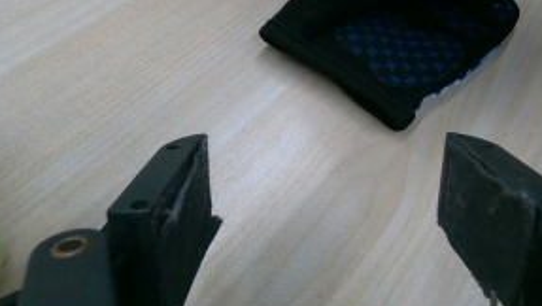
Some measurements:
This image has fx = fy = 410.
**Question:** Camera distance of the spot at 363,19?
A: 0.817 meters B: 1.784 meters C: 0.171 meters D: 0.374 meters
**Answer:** C

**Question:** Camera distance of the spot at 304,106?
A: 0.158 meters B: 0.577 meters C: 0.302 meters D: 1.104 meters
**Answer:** A

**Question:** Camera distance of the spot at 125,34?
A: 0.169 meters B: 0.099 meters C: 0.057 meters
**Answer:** A

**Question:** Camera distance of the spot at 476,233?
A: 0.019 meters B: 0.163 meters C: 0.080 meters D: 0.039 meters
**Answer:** C

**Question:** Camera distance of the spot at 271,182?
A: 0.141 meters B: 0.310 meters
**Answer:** A

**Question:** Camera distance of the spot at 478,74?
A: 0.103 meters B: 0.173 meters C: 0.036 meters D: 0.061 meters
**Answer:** B

